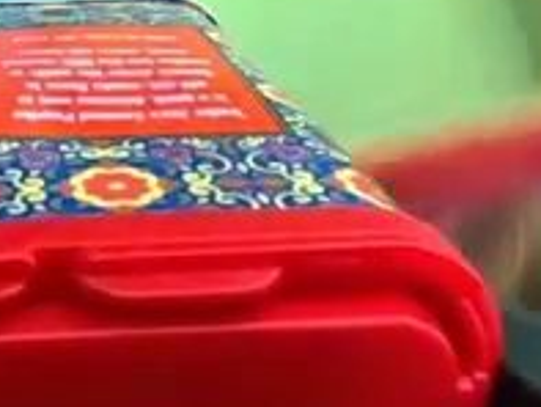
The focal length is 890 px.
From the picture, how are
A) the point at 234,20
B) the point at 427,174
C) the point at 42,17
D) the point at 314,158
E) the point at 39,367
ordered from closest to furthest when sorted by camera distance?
the point at 39,367 → the point at 314,158 → the point at 42,17 → the point at 427,174 → the point at 234,20

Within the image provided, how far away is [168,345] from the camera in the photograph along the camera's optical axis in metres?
0.062

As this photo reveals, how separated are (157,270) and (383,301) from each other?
0.016 meters

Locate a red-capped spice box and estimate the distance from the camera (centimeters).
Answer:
(144,202), 7.1 centimeters

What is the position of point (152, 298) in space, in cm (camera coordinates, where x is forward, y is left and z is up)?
(6.2, 0.8, -0.7)

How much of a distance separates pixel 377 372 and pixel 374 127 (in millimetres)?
198

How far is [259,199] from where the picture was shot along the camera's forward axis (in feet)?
0.239

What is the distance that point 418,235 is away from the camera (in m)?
0.070

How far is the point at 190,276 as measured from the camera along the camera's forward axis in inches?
2.52

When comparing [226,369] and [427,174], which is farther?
[427,174]

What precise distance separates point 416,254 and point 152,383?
2.1 centimetres

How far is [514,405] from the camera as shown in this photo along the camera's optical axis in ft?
0.245

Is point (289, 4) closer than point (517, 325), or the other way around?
point (517, 325)

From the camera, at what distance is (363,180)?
0.260 feet

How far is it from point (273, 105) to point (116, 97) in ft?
0.054

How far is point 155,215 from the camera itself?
0.068 metres

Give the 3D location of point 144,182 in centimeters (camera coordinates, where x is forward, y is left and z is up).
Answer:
(7.4, 1.1, 0.2)

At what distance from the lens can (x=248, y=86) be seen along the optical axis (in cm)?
10.1
